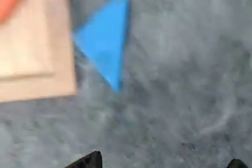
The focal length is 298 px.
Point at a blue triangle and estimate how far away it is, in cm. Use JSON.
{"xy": [106, 39], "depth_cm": 14.2}
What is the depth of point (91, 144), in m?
0.15
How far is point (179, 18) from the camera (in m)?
0.15
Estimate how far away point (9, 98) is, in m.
0.14
